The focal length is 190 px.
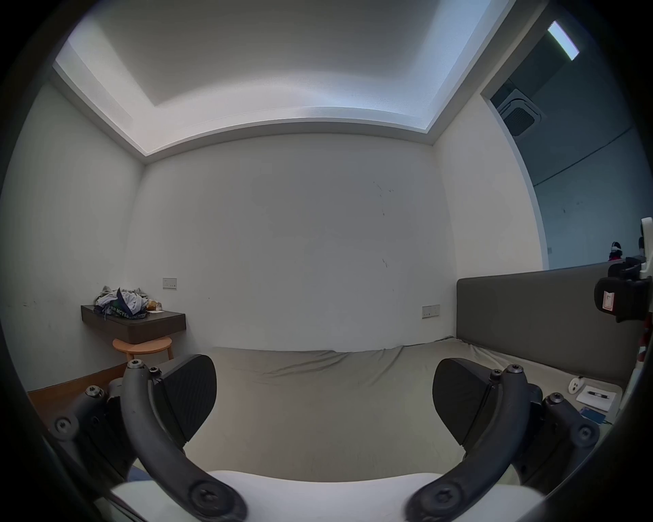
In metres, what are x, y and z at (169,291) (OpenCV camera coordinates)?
(-1.354, 0.254, 1.296)

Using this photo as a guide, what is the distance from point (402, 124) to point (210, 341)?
2607mm

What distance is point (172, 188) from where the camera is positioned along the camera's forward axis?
1.40m

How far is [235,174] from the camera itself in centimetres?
144.2

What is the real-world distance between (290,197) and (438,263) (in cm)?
131.4

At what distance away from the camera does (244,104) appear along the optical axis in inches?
54.44

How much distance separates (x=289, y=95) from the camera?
137.7 cm

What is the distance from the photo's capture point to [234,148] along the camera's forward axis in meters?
1.47

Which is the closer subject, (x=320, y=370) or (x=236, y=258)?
(x=320, y=370)

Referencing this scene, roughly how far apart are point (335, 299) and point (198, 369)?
1.31 meters

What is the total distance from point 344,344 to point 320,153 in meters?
1.55

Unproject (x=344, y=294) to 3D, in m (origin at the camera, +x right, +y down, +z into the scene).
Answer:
(0.127, 0.228, 1.369)

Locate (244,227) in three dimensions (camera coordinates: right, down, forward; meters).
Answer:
(-0.634, -0.267, 1.390)

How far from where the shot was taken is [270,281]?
135.3cm

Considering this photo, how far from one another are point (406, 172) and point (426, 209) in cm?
38.0

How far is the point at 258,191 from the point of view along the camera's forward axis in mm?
1431

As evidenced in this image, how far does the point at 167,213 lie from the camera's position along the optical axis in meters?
1.37

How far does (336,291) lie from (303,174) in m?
0.96

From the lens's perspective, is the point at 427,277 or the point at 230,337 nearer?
the point at 230,337

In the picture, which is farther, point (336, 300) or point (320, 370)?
point (336, 300)

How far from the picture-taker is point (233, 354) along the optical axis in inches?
45.87

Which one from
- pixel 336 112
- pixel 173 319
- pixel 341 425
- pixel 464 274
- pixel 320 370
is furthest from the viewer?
pixel 336 112

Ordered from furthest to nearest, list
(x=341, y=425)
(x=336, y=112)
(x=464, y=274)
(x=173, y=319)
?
(x=336, y=112) > (x=464, y=274) > (x=173, y=319) > (x=341, y=425)
